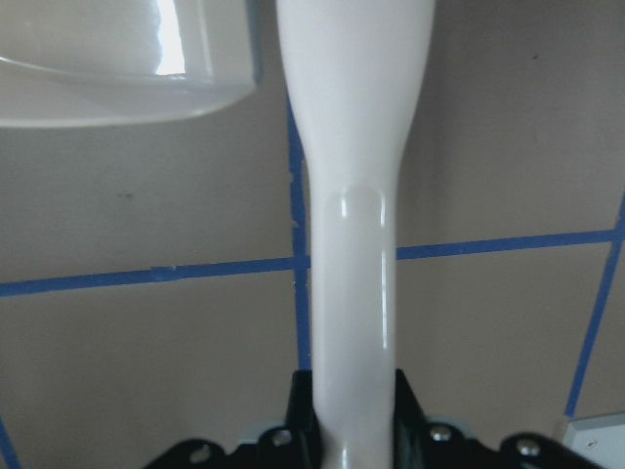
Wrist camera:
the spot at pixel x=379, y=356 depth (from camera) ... 0.13 m
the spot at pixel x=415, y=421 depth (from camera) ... 0.12 m
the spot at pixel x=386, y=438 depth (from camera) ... 0.13 m
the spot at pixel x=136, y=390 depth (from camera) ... 0.36 m
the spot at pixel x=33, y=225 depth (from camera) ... 0.29 m
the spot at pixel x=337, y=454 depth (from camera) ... 0.13 m
